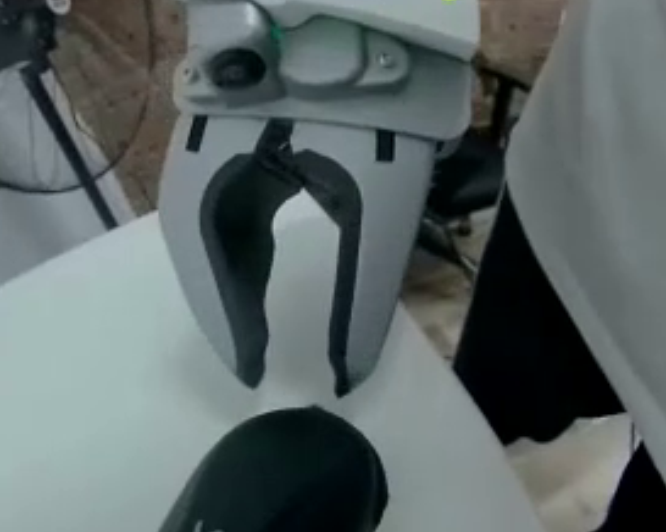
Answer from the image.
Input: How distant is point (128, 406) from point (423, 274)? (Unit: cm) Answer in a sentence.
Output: The distance is about 123.3 centimeters.
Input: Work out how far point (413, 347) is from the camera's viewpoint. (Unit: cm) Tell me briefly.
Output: Depth: 20.4 centimeters.
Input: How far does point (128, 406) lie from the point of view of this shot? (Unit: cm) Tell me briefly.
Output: About 18.0 centimeters from the camera.
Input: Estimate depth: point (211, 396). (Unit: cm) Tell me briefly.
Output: 18.4 centimeters.
